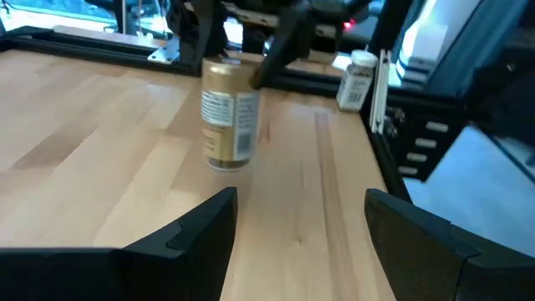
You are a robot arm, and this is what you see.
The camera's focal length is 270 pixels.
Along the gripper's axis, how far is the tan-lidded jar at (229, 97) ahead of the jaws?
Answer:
Looks like 14.6 cm.
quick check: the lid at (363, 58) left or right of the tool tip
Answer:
The answer is right.
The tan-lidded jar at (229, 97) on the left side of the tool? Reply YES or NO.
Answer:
YES
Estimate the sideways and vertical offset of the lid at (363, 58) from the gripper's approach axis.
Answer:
Shift 15.1 cm right and 5.1 cm up.
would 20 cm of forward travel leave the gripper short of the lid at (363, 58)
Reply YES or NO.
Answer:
YES
